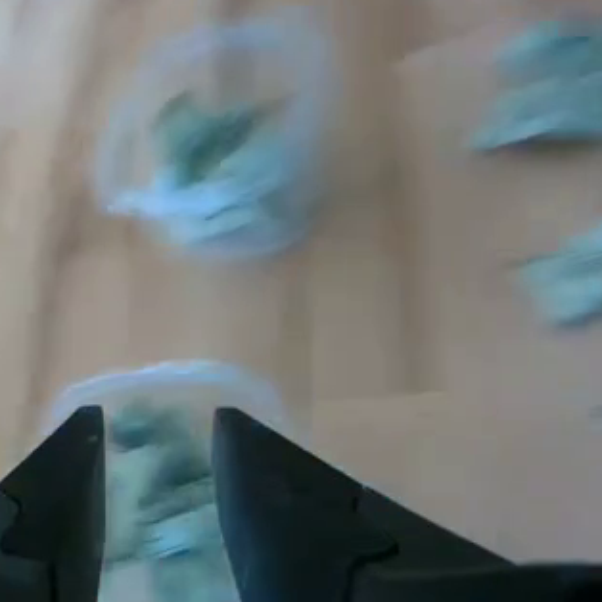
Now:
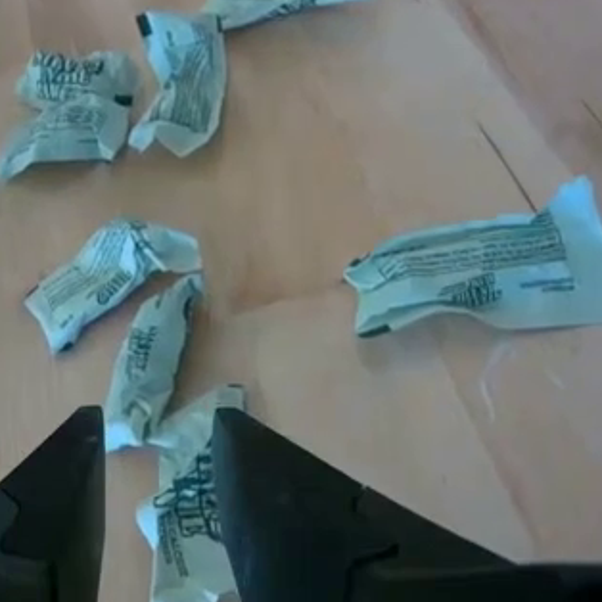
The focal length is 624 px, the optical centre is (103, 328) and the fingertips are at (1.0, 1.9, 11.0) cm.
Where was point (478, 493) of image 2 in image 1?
out of view
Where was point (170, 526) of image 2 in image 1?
out of view
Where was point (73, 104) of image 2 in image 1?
[600, 76]
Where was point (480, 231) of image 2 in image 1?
out of view
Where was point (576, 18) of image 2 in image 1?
out of view
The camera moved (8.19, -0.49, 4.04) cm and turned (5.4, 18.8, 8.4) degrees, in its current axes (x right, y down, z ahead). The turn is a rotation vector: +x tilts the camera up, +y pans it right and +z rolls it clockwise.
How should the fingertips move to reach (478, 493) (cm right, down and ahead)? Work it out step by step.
Match in image 1: out of view, so can't triangulate
Depth ~ 12.4 cm
Right of the camera = (x - centre x) * depth / focal length = (478 - 103) * 12.4 / 624 = 7.5 cm
Down from the camera = (y - centre y) * depth / focal length = (493 - 328) * 12.4 / 624 = 3.3 cm
Offset = (right, down, depth) - fingertips = (7.5, 3.3, 12.4) - (1.0, 1.9, 11.0) = (6.5, 1.4, 1.4) cm
If I closed now, would that point be between the fingertips? no
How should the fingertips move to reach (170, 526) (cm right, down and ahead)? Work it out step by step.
Match in image 1: out of view, so can't triangulate
Depth ~ 13.8 cm
Right of the camera = (x - centre x) * depth / focal length = (170 - 103) * 13.8 / 624 = 1.5 cm
Down from the camera = (y - centre y) * depth / focal length = (526 - 328) * 13.8 / 624 = 4.4 cm
Offset = (right, down, depth) - fingertips = (1.5, 4.4, 13.8) - (1.0, 1.9, 11.0) = (0.5, 2.5, 2.8) cm
If I closed now, would that point be between the fingertips? no
